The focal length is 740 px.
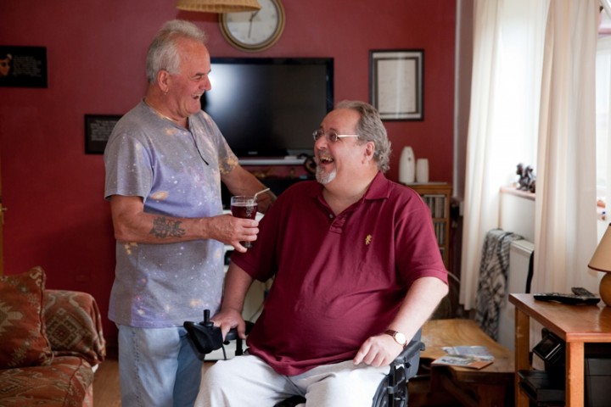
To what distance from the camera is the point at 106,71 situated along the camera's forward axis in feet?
16.1

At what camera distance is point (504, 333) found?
383 cm

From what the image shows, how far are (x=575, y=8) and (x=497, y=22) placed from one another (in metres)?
1.16

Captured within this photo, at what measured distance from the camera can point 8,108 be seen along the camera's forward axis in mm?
4887

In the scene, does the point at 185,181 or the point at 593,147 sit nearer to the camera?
the point at 185,181

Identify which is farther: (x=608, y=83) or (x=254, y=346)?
(x=608, y=83)

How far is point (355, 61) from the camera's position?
4.98m

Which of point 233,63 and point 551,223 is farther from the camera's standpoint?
point 233,63

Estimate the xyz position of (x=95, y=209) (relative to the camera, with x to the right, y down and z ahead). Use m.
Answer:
(-1.41, 0.04, 4.98)

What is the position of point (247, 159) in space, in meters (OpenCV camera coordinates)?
(-0.39, -0.29, 4.94)

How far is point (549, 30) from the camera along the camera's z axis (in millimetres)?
3078

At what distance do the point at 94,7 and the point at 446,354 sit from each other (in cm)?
316

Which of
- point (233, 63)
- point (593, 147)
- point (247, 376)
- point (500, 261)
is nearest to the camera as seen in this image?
point (247, 376)

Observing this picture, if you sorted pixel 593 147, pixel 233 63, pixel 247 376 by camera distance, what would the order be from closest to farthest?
pixel 247 376 < pixel 593 147 < pixel 233 63

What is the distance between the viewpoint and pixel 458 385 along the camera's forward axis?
3.52 m

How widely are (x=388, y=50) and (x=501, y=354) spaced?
2324mm

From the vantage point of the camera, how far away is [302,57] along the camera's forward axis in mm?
4945

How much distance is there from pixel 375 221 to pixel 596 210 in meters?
0.97

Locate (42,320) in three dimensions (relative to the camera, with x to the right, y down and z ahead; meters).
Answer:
(-1.06, 0.47, 2.99)

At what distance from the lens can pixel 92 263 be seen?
5027 mm

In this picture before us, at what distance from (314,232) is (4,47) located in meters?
3.32

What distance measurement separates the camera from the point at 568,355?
2.28 metres

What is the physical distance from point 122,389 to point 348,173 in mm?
977
